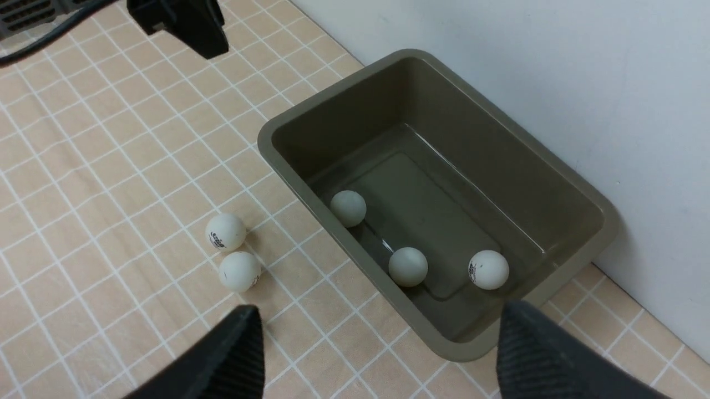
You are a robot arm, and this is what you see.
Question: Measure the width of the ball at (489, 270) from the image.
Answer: 0.039 m.

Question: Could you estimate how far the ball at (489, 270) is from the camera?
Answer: 0.492 m.

